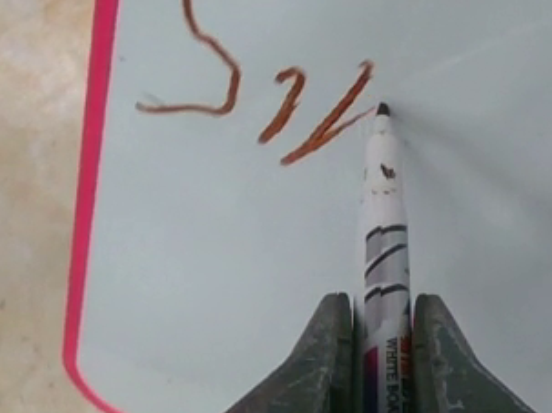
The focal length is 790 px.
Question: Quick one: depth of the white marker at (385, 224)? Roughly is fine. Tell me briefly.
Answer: It's roughly 15 cm from the lens.

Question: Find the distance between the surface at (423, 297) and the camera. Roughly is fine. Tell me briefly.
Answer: Around 13 cm.

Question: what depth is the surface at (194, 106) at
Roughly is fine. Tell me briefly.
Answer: Roughly 21 cm.

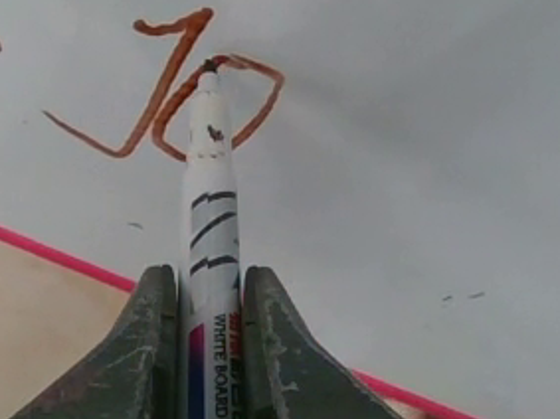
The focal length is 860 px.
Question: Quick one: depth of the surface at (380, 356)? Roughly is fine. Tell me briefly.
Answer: It's roughly 27 cm from the lens.

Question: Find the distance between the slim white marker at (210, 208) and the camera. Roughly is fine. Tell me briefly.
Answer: Around 15 cm.

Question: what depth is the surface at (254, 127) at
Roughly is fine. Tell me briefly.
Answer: Roughly 20 cm.

